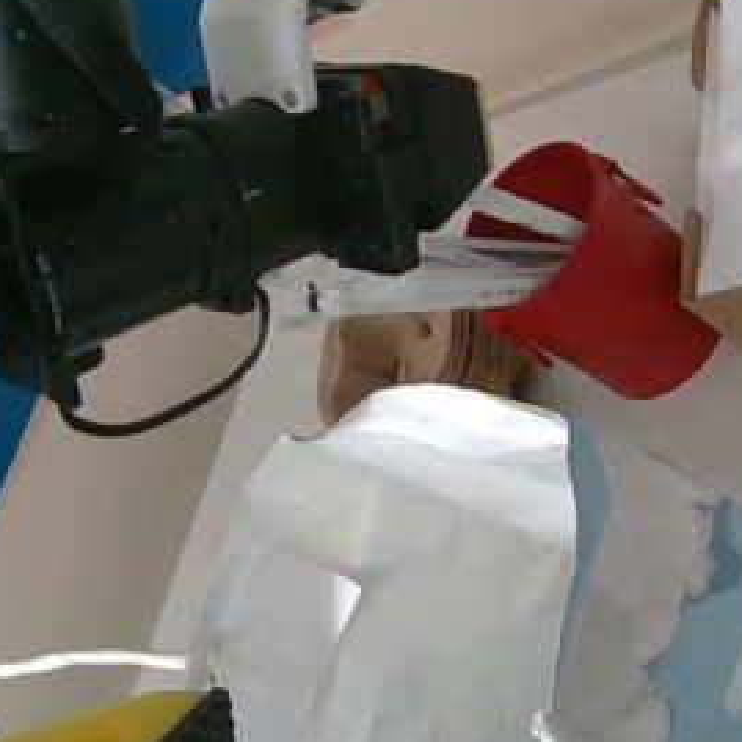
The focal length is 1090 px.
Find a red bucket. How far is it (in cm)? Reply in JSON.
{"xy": [610, 315], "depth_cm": 53.3}
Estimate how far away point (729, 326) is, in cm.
53.9
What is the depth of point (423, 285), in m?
0.48
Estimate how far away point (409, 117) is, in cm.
37.4
